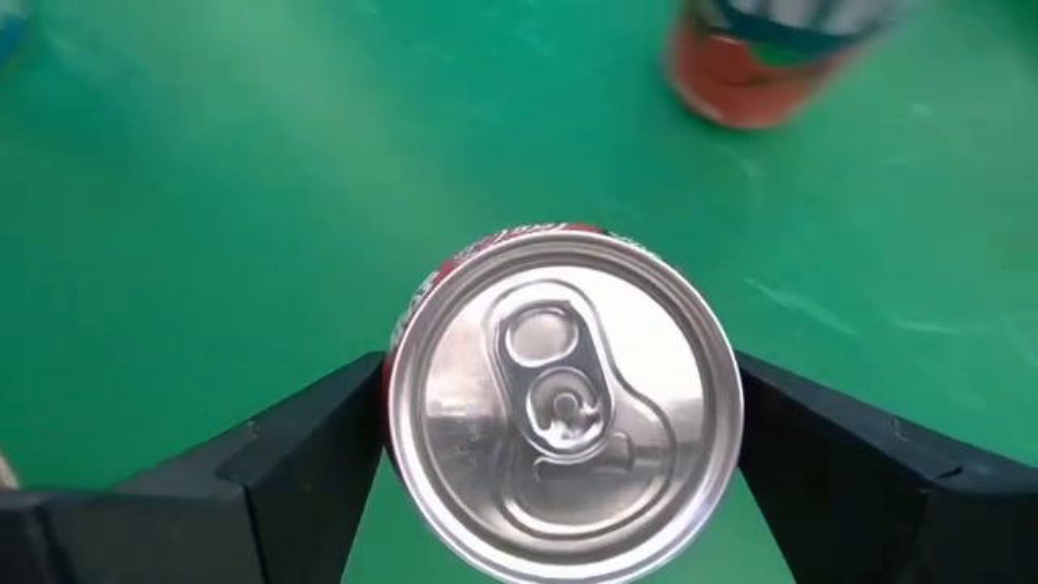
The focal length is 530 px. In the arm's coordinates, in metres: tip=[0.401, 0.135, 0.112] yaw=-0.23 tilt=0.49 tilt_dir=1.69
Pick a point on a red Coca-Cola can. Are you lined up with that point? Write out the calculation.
Red Coca-Cola can: pixel (565, 403)
Going straight down, the gripper lands at: (567, 381)
Gap right in the picture: about 0.002 m
Gap up in the picture: about -0.003 m
Picture right, in the arm's axes = (cos(yaw), sin(yaw)) = (cos(-0.23), sin(-0.23)) = (0.974, -0.228)
Picture up, in the arm's axes = (-sin(yaw), cos(yaw)) = (0.228, 0.974)
Move = gap right * picture right + gap up * picture up = 0.002 * (0.974, -0.228) + (-0.003) * (0.228, 0.974) = (0.001, -0.003) m
Goal = tip + move = (0.401, 0.135) + (0.001, -0.003) = (0.402, 0.132) m
Distance to move = sqrt(0.001^2 + (-0.003)^2) = 0.003 m
Lined up (within 0.02 m)? 0.003 < 0.02, so yes
